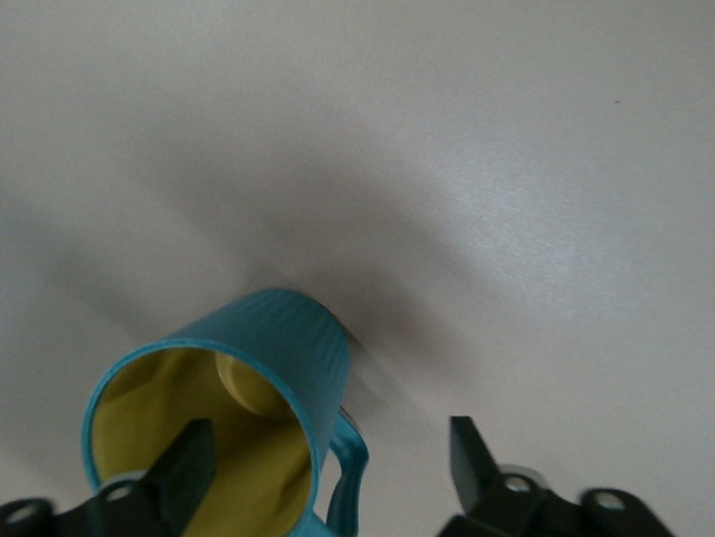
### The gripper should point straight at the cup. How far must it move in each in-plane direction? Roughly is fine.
22mm to the left, 30mm up.

